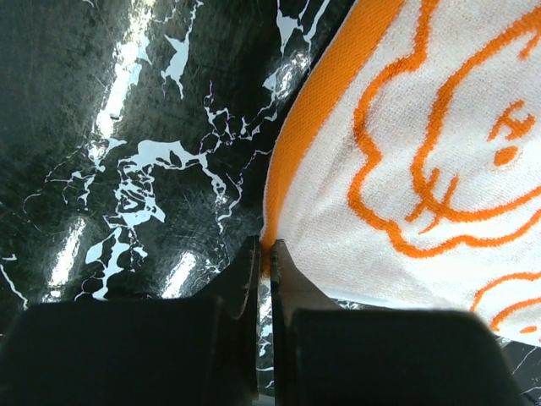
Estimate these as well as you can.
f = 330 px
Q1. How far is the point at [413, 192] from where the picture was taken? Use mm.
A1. about 162 mm

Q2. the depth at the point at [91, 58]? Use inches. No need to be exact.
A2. about 5 in

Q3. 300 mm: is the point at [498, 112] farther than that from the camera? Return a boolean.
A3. false

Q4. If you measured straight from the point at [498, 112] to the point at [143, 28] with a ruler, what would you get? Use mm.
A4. about 150 mm

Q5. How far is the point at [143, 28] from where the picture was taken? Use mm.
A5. about 116 mm

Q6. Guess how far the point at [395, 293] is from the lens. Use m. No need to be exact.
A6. about 0.20 m

